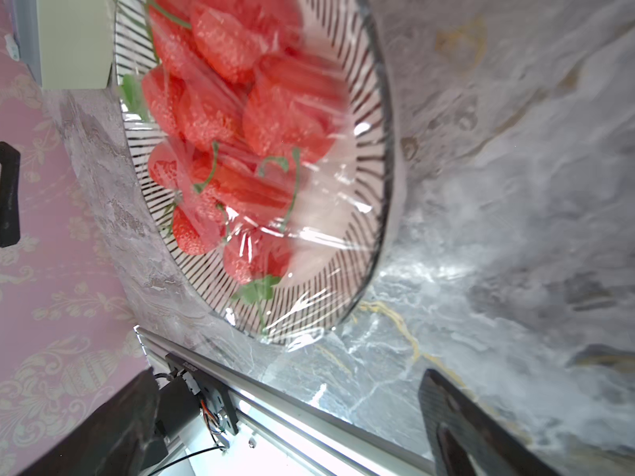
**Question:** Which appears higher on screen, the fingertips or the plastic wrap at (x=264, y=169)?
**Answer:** The plastic wrap at (x=264, y=169).

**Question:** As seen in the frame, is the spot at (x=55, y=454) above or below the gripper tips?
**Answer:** Below.

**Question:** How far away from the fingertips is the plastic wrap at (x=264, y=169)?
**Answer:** Roughly 0.08 m.

